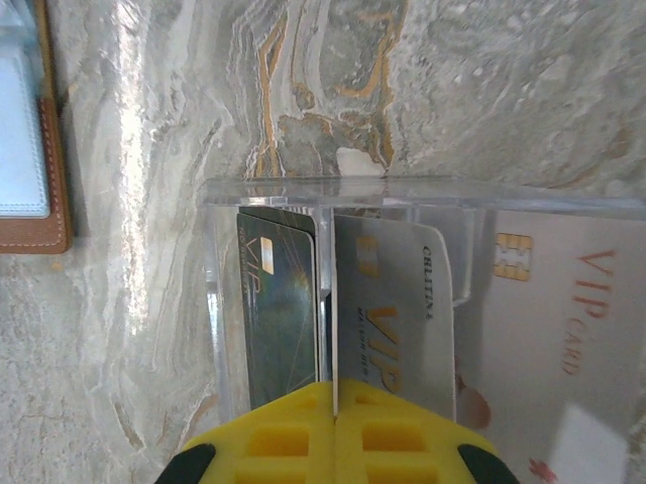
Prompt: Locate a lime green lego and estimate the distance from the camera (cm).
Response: This photo doesn't show any lime green lego.

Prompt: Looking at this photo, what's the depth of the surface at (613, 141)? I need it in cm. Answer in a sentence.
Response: Along the camera's viewing axis, the surface at (613, 141) is 13.5 cm out.

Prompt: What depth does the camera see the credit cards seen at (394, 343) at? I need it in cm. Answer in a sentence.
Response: The depth of the credit cards seen at (394, 343) is 10.3 cm.

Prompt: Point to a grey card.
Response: (404, 272)

